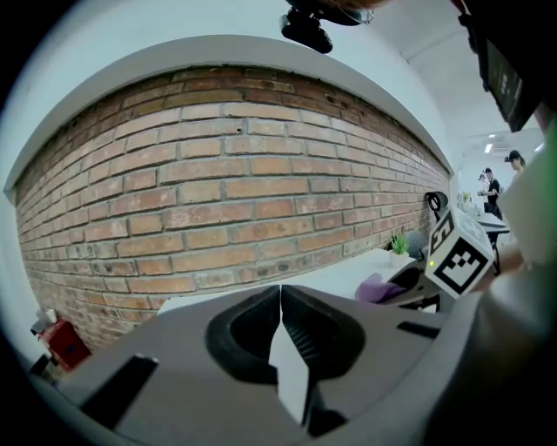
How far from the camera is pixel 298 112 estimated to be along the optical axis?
0.349 meters

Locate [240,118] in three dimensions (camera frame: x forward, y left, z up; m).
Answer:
(0.302, 0.107, 0.290)

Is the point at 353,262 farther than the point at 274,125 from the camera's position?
Yes

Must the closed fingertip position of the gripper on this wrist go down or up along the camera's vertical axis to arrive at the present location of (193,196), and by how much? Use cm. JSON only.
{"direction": "up", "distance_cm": 11.6}

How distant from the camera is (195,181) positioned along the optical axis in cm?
28.7

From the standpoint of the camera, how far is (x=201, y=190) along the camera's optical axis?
11.57 inches

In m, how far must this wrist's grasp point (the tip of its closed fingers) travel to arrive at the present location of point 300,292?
0.019

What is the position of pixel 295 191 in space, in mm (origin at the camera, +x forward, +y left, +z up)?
(367, -47, 87)

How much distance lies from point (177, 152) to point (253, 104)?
10.00 inches

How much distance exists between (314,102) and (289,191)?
353 millimetres

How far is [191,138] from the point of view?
0.887 ft

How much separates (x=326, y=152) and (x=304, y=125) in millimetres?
115

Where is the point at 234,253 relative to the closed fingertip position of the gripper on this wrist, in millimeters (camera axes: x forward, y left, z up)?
(221, 126, -30)

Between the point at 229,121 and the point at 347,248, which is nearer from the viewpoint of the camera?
the point at 229,121

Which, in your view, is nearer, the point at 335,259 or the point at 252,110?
the point at 252,110

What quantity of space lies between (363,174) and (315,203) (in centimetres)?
26.3

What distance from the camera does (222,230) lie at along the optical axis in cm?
31.7

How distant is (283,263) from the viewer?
1.228ft

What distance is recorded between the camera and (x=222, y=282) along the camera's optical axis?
0.326 m

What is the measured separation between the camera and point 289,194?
14.41 inches

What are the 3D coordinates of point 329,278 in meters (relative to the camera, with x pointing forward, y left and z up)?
(0.353, -0.148, -0.167)

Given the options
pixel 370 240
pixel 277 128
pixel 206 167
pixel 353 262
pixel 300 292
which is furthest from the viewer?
pixel 370 240

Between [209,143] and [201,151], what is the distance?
29mm

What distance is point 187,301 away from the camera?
0.273m

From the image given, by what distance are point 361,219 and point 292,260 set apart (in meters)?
0.316

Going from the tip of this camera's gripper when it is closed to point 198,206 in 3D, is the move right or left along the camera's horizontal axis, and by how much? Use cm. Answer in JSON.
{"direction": "left", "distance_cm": 20.8}

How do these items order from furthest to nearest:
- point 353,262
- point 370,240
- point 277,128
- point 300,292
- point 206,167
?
1. point 370,240
2. point 353,262
3. point 277,128
4. point 206,167
5. point 300,292
